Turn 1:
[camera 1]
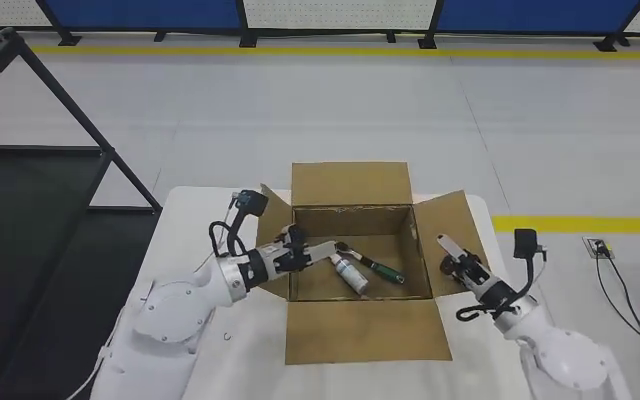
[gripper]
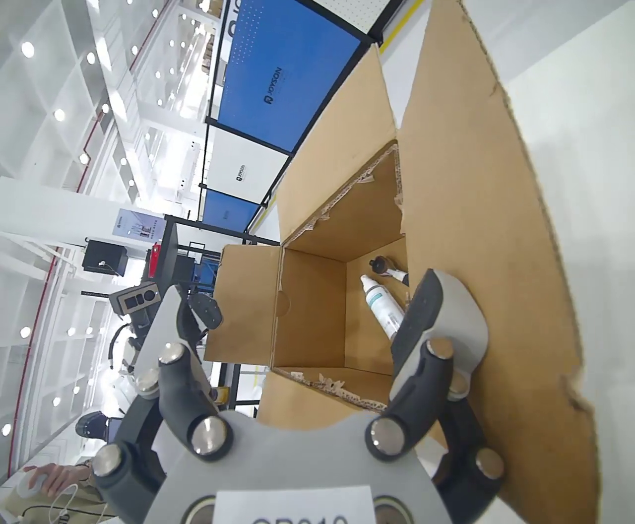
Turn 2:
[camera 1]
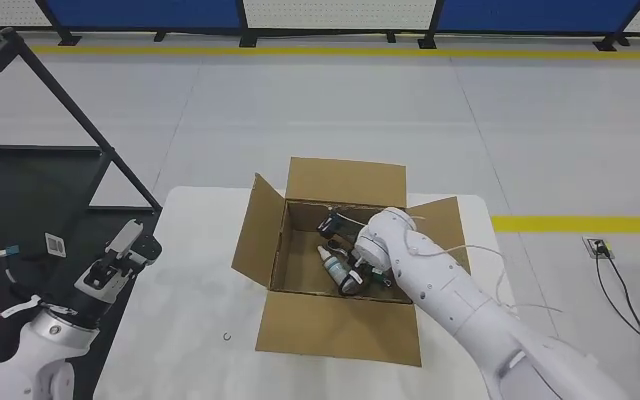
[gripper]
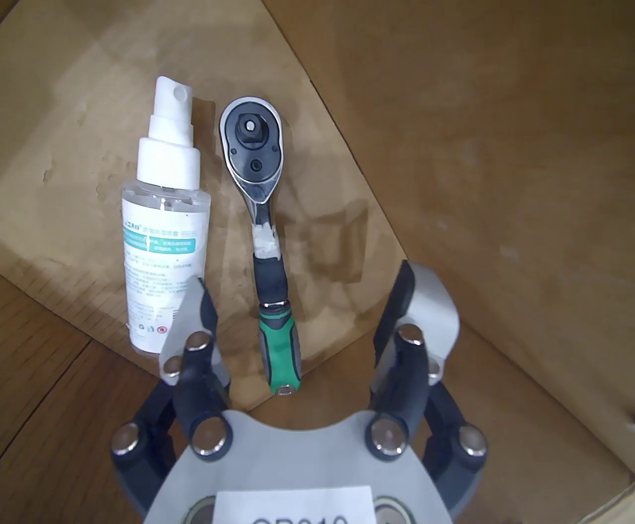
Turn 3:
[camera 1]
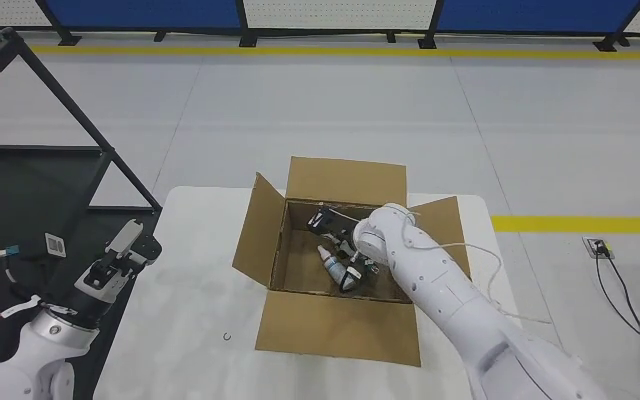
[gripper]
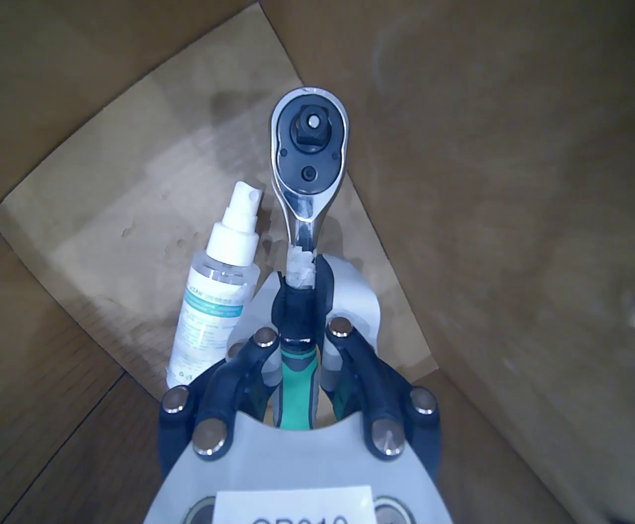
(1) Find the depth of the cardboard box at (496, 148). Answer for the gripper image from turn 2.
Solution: About 0.064 metres.
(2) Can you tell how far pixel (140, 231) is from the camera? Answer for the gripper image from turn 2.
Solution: It's 0.111 metres away.
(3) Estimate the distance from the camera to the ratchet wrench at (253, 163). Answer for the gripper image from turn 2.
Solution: Estimated at 0.123 metres.
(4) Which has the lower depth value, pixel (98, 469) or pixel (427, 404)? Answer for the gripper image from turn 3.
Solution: Should be pixel (427, 404).
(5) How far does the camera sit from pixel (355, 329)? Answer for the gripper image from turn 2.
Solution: 0.210 metres or so.
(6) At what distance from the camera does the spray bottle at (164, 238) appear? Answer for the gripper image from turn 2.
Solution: Looks like 0.113 metres.
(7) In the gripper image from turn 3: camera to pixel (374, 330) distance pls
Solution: Roughly 0.092 metres from the viewpoint.
